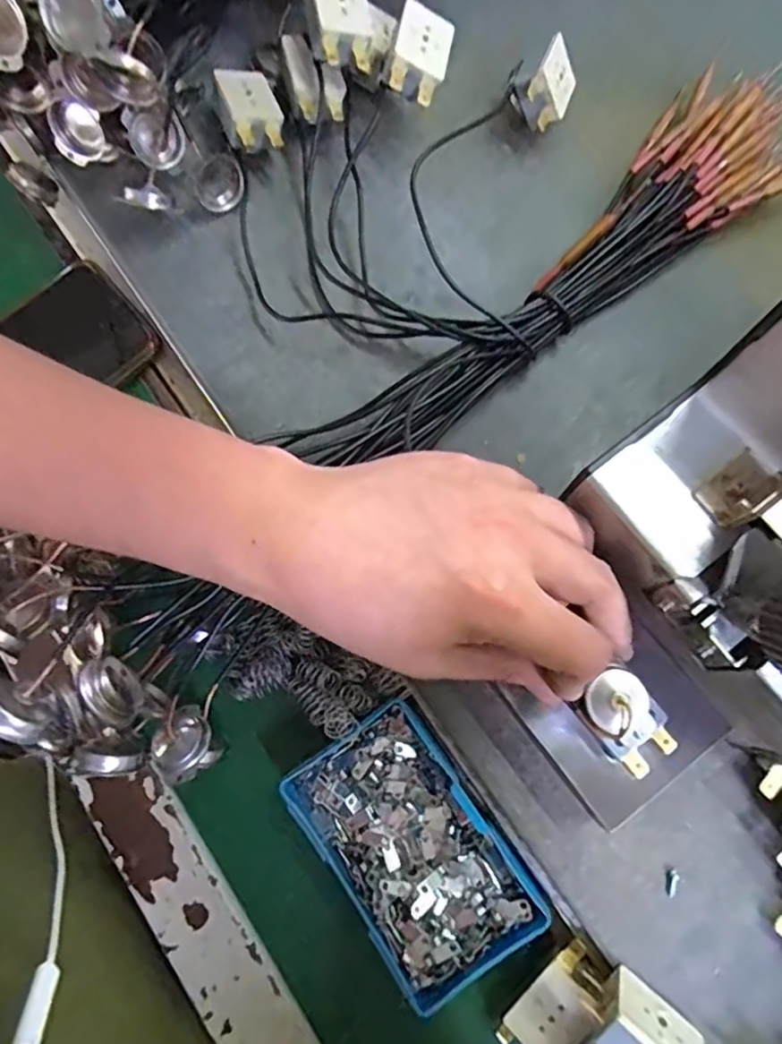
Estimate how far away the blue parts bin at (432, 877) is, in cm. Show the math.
Edge pixels: (332, 743), (491, 970)
True size ≈ 13.2 cm
Size in pixels = √((491 - 332)² + (970 - 743)²) = 277 px
Focal length ≈ 620 px
Depth = focal length × true size / size in pixels = 620 × 13.2 / 277 = 29.5 cm
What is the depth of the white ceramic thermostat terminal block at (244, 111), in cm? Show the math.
Edge pixels: (248, 71), (249, 153)
True size ≈ 4.4 cm
Size in pixels = √((249 - 248)² + (153 - 71)²) = 82 px
Depth = focal length × true size / size in pixels = 620 × 4.4 / 82 = 33.3 cm
